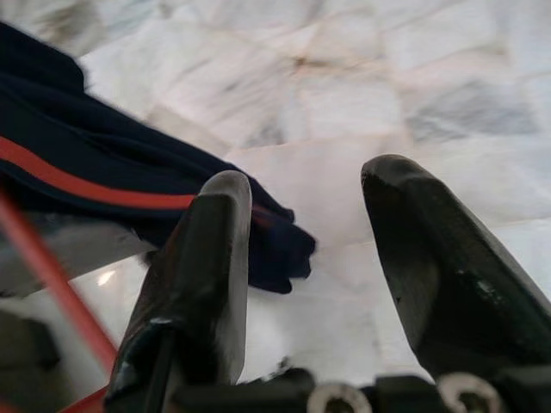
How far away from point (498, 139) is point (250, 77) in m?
0.67

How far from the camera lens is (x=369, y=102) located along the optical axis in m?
0.90

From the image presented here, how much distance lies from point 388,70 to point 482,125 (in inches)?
10.57

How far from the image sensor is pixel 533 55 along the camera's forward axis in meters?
0.82

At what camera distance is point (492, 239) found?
0.282ft

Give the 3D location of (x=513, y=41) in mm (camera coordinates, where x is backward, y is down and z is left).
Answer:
(-850, -400, -589)

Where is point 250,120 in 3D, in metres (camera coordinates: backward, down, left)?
(-0.967, -0.230, 0.068)

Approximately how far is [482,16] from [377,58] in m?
0.27

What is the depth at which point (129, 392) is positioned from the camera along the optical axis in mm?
79

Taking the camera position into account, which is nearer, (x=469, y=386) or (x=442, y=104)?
(x=469, y=386)

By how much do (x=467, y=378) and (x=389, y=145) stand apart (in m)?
0.82

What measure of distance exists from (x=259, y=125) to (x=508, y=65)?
633 millimetres

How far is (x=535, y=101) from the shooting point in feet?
2.61

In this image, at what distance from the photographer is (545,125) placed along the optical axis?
78.1 centimetres

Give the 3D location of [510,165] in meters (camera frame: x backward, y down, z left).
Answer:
(-0.783, -0.086, -0.537)

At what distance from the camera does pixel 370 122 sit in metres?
0.88

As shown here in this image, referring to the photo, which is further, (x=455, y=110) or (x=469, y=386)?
(x=455, y=110)

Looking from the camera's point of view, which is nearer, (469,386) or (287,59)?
(469,386)

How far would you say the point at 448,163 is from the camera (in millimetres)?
809

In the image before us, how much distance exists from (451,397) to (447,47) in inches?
39.90

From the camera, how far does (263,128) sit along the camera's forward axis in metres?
0.95
